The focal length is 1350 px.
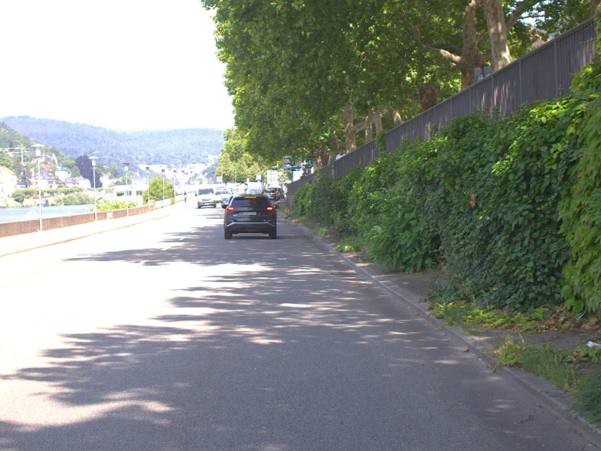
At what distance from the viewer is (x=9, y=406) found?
8.75m

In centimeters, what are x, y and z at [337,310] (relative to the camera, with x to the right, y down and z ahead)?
(42, 96, 1525)

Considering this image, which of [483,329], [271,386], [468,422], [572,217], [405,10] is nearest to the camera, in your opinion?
[468,422]

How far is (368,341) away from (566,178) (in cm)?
259

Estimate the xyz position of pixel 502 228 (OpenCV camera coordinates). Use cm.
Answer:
(231, 3, 1543)

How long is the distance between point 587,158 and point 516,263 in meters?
1.85

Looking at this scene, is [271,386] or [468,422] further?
[271,386]

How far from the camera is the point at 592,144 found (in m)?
12.4

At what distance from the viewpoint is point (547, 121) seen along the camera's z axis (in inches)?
515

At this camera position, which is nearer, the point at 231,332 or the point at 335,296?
the point at 231,332

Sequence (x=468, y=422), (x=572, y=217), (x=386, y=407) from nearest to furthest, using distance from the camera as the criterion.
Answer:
(x=468, y=422) → (x=386, y=407) → (x=572, y=217)

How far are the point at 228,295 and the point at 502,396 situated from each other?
8.39 meters

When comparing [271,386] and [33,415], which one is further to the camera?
[271,386]

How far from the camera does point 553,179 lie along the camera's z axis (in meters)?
13.3

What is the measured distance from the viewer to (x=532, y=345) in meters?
10.4

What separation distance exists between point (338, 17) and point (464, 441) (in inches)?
1325

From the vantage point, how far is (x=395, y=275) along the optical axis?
20390mm

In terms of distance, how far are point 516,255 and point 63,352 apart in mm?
5045

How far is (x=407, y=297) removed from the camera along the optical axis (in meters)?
17.0

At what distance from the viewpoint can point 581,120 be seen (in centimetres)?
1257

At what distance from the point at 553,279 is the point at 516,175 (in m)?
1.15

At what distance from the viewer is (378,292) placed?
17.7m

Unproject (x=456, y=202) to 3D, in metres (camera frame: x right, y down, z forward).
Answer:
(2.07, -0.30, 17.93)
